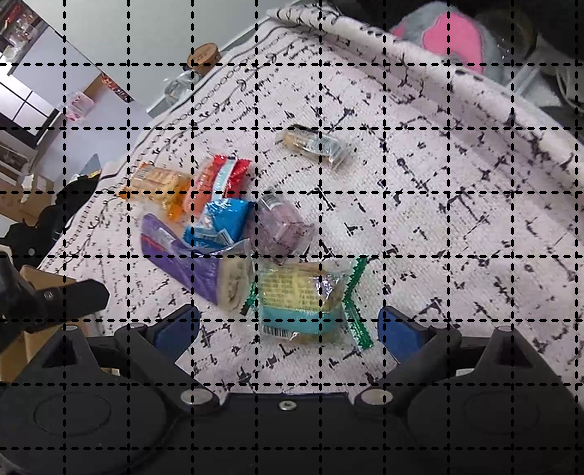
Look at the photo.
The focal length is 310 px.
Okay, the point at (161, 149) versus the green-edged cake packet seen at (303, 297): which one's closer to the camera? green-edged cake packet seen at (303, 297)
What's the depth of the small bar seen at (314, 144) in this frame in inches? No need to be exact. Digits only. 8
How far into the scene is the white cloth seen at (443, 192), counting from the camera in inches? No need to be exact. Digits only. 7
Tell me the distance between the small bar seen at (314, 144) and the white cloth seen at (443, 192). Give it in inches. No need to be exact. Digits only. 4
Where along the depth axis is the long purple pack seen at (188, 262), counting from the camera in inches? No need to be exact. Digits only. 8
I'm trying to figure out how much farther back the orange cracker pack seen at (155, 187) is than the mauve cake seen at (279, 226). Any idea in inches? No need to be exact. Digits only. 3
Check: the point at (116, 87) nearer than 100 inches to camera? Yep.
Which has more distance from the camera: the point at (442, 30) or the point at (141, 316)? point at (141, 316)
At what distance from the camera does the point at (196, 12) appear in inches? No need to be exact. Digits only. 36
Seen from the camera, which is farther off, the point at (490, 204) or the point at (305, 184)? point at (305, 184)
